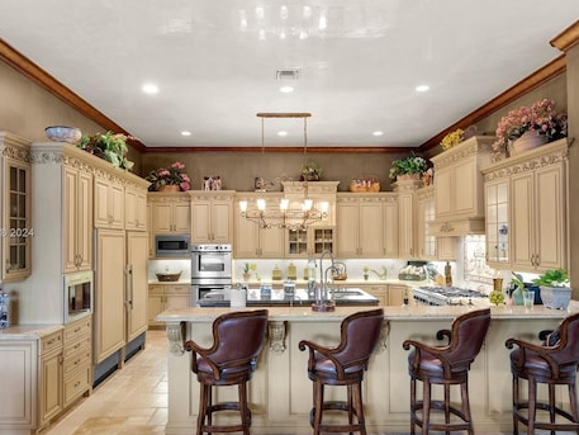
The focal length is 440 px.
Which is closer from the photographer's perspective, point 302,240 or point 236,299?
point 236,299

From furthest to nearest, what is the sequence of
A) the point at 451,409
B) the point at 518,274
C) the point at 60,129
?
the point at 518,274 → the point at 60,129 → the point at 451,409

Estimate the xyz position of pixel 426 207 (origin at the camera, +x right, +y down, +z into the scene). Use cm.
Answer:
(213, -15, 699)

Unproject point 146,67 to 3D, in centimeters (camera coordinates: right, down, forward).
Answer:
(-137, -143, 425)

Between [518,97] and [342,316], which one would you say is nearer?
[342,316]

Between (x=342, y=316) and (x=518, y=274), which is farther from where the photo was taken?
(x=518, y=274)

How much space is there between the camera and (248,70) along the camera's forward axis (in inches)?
171

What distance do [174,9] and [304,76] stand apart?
64.1 inches

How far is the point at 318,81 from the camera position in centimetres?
467

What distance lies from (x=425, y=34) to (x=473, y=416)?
10.4ft

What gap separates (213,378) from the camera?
302 cm

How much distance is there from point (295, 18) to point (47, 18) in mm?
1864

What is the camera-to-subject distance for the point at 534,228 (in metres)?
4.09

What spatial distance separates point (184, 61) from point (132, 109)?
1776mm

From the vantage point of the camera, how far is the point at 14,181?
3.64 meters

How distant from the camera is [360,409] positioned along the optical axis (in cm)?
311

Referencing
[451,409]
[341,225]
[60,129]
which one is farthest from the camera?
[341,225]

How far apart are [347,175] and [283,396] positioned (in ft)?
17.1

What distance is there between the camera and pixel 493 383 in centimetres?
369

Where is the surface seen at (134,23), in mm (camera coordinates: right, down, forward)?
(-1189, -1485, 3419)

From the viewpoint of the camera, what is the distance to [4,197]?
344cm

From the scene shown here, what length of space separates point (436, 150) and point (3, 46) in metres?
6.12

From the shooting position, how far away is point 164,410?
4.06m
